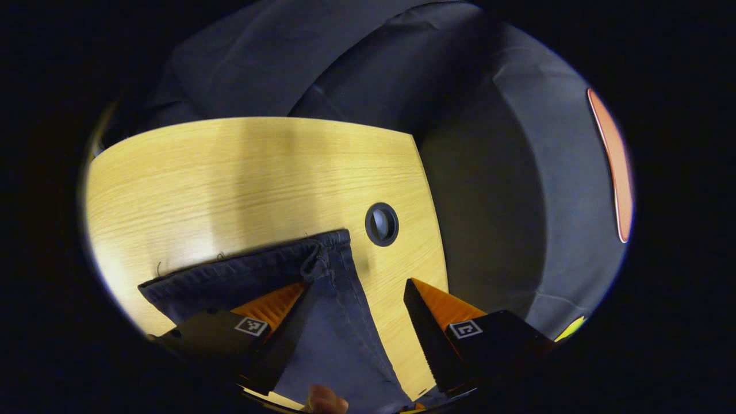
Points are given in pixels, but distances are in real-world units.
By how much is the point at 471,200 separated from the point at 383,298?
0.21 meters

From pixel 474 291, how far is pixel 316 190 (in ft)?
1.13

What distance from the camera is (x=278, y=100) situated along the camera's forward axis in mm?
369

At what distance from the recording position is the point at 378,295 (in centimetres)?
21.0

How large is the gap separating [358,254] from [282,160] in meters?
0.14

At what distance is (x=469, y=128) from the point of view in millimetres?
220

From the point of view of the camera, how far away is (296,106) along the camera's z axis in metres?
0.40

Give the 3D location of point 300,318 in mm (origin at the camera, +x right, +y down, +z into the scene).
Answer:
(-44, 81, 97)

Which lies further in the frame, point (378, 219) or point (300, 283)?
point (378, 219)

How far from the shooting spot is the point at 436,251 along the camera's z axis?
1.052ft

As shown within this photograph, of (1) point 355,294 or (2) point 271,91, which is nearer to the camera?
(1) point 355,294

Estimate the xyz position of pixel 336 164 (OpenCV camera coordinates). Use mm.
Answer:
(-34, -59, 196)

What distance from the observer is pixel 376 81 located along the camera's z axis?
313mm

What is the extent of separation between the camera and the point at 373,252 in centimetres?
21.6

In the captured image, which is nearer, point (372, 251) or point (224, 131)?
point (224, 131)

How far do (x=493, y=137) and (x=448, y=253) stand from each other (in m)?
0.25

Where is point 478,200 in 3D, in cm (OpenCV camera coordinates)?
(17.3, -1.8, 24.8)

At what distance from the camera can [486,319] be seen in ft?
0.21

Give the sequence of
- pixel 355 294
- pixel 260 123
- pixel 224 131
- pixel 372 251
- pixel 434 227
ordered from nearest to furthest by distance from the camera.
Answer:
pixel 224 131 → pixel 260 123 → pixel 355 294 → pixel 372 251 → pixel 434 227

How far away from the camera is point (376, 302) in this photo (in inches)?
8.18

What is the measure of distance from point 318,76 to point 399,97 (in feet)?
0.72

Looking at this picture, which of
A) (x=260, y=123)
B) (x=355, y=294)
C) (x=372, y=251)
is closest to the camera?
(x=260, y=123)

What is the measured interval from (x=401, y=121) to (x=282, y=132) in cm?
26.4
